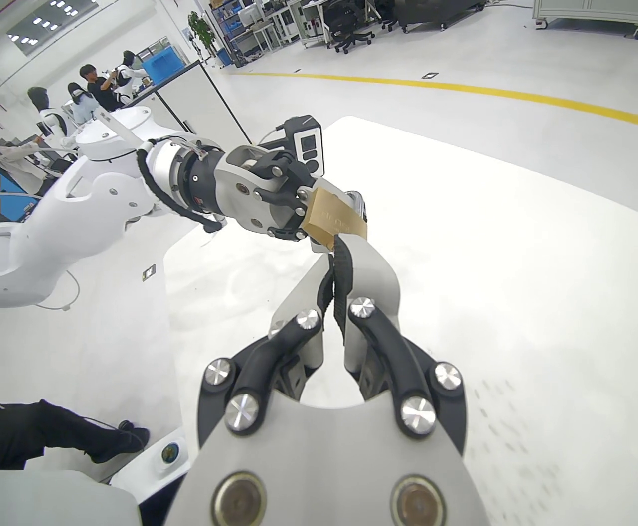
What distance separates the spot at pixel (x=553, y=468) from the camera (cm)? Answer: Estimated at 15.5 cm.
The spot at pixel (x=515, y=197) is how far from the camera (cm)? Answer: Around 31.0 cm.
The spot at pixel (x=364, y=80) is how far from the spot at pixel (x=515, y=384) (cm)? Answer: About 327.4 cm apart.
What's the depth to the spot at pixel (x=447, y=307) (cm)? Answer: It's roughly 26.2 cm from the lens.
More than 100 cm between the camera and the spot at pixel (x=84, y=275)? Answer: yes
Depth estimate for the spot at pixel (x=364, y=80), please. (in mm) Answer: About 2709 mm from the camera.
